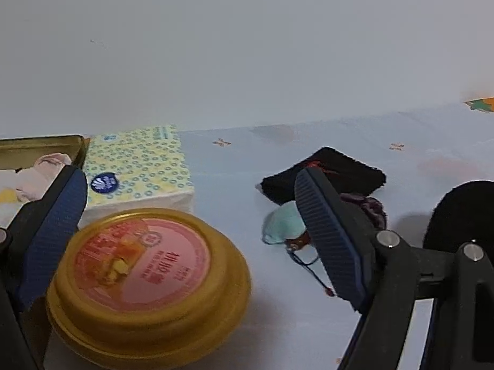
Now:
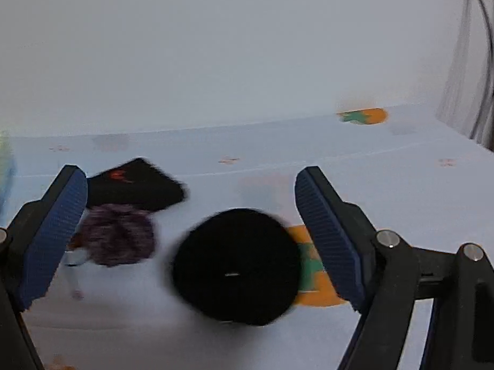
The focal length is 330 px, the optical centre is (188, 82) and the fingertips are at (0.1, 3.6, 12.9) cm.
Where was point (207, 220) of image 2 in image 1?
[445, 196]
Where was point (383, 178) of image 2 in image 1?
out of view
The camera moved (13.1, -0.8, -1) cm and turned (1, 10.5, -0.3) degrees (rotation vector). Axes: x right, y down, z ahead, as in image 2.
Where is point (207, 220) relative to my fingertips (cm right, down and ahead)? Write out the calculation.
In image 1: (445, 196)
Lens distortion: too large to triangulate
Depth by eye ≈ 19.3 cm
Right of the camera ≈ 1.2 cm
Down from the camera ≈ 8.6 cm
Offset = (right, down, depth) − fingertips = (1.2, 8.6, 19.3) − (0.1, 3.6, 12.9) = (1.1, 5.0, 6.4) cm
If I closed now, would that point be between the fingertips? no
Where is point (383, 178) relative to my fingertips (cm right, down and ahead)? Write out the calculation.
In image 1: out of view, so can't triangulate
Depth by eye ≈ 29.2 cm
Right of the camera ≈ 20.4 cm
Down from the camera ≈ 10.0 cm
Offset = (right, down, depth) − fingertips = (20.4, 10.0, 29.2) − (0.1, 3.6, 12.9) = (20.3, 6.4, 16.3) cm
If I closed now, would that point be between the fingertips? no
